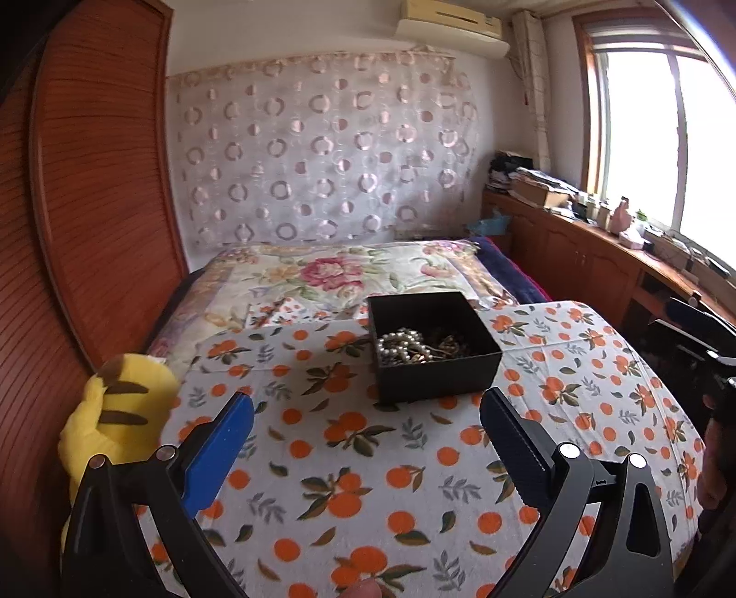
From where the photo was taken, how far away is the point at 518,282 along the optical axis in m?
1.10

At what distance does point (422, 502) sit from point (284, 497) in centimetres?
11.6

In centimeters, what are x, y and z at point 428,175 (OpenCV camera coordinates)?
(46.4, -105.9, 196.2)

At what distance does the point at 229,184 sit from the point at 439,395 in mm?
2119

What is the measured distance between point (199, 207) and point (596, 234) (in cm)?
263.2

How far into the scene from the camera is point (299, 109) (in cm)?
157.1

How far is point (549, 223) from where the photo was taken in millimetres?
1434

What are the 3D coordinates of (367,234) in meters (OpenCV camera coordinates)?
(-0.003, -0.617, 2.174)

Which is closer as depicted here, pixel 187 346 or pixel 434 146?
pixel 187 346

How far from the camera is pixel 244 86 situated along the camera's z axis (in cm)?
138.2

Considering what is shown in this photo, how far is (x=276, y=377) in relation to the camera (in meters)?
0.32

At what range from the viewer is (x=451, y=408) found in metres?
0.28

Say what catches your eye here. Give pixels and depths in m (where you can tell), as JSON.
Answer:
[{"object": "bed", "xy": [350, 460], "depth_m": 0.231}, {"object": "plush toy", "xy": [115, 414]}, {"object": "jewelry box", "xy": [435, 350], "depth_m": 0.319}]

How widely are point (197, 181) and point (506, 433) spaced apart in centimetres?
233.0

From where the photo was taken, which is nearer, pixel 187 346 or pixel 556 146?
pixel 187 346

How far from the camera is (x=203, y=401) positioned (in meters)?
0.28

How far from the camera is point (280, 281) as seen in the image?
3.716ft

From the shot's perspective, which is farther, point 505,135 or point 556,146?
point 505,135
